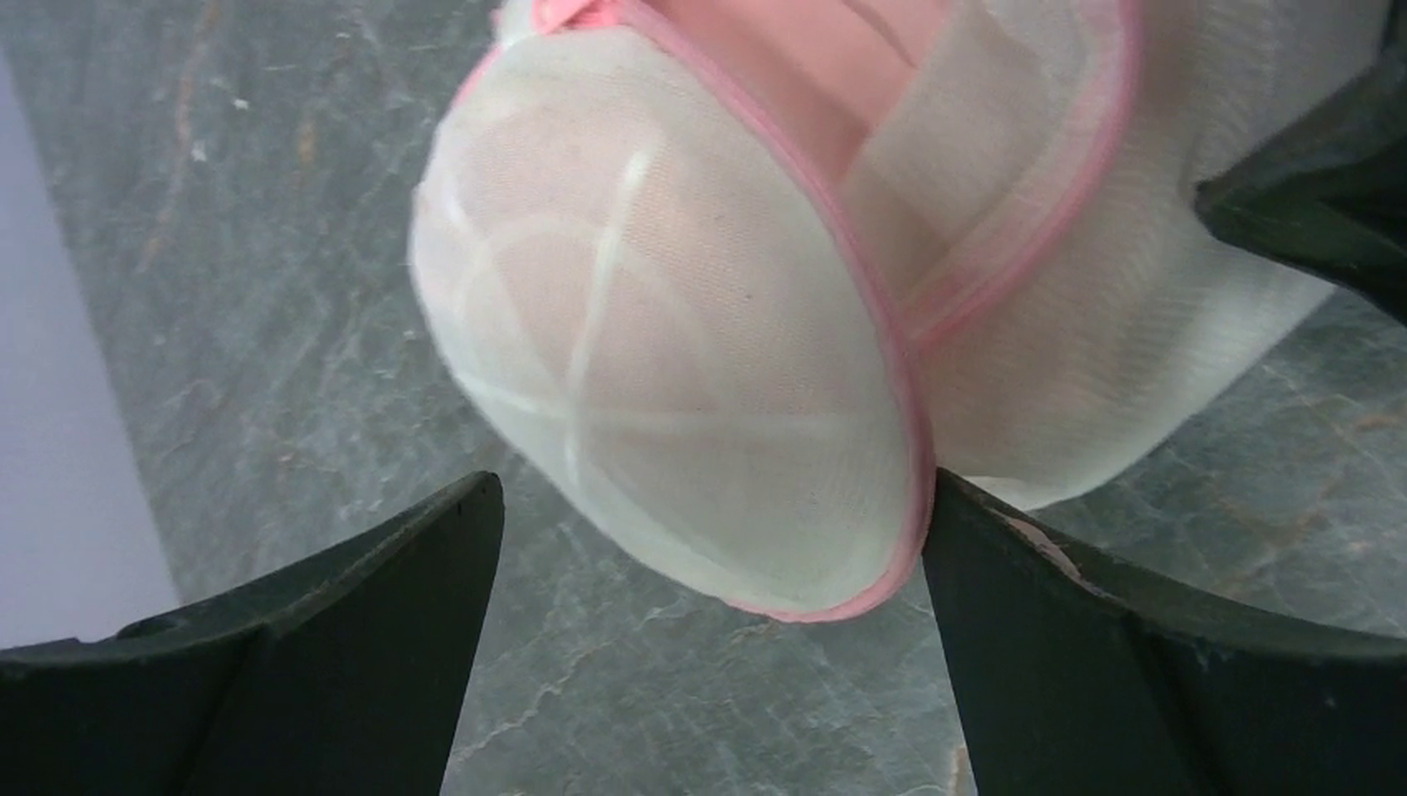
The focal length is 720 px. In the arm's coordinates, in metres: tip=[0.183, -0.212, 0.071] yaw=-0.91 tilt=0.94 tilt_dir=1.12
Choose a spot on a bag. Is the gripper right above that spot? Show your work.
Bag: at (818, 264)
Spot straight below the gripper: (711, 487)
Offset right in the image ≈ 0.029 m
Offset up in the image ≈ 0.044 m
Image right, in the arm's axes = (cos(yaw), sin(yaw)) = (cos(-0.91), sin(-0.91)) = (0.614, -0.790)
Image up, in the arm's axes = (-sin(yaw), cos(yaw)) = (0.790, 0.614)
Move = offset right · image right + offset up · image up = 0.029 · (0.614, -0.790) + 0.044 · (0.790, 0.614) = (0.053, 0.004) m
New position = tip + move = (0.183, -0.212) + (0.053, 0.004) = (0.236, -0.208) m
Length of the move = √(0.053² + 0.004²) = 0.053 m
Lined up (within 0.02 m)? 0.053 ≥ 0.02, so no
